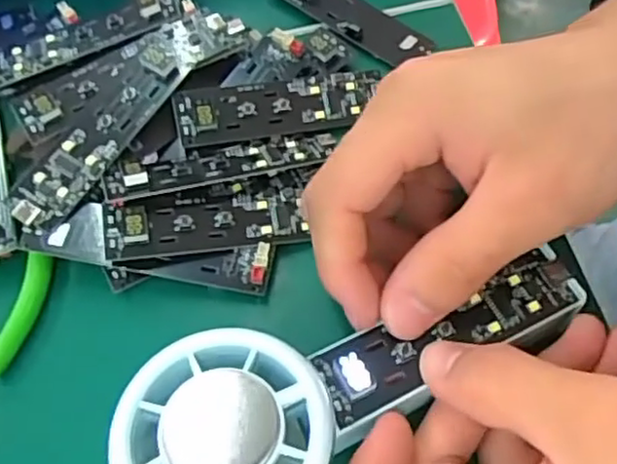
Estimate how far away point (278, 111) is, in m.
0.28
